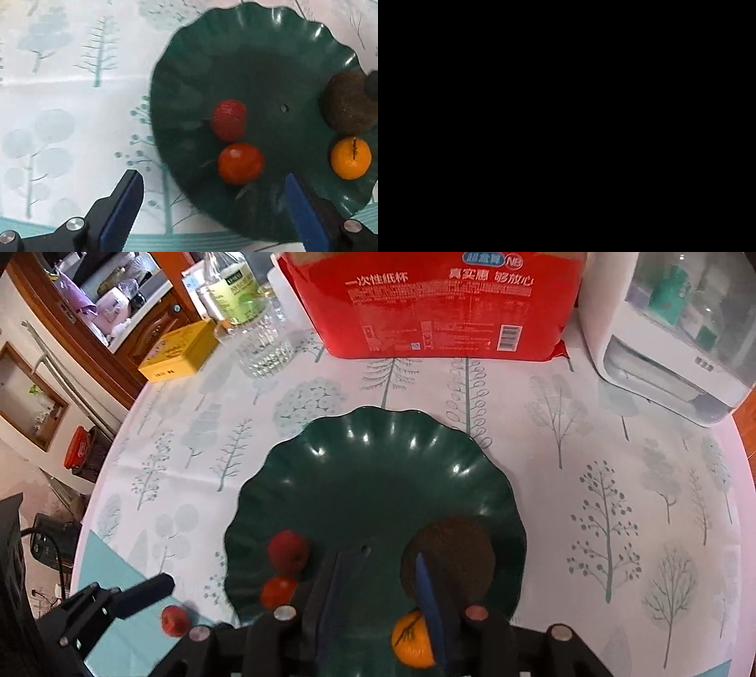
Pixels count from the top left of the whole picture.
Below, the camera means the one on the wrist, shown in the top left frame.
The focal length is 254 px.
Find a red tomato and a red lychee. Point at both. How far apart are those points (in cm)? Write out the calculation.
Red tomato: at (239, 162), depth ≈ 18.5 cm
Red lychee: at (229, 119), depth ≈ 19.4 cm
Difference in the image plane ≈ 3.3 cm
Depth difference = 19.4 − 18.5 = 0.9 cm
Total distance = √(difference in the image plane² + depth difference²) = √(3.3² + 0.9²) = 3.4 cm
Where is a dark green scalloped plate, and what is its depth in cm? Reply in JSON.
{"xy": [254, 62], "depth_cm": 25.2}
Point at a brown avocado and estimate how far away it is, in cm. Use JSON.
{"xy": [348, 103], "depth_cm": 19.8}
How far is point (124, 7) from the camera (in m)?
0.269
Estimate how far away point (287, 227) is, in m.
0.180
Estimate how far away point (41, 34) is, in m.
0.239
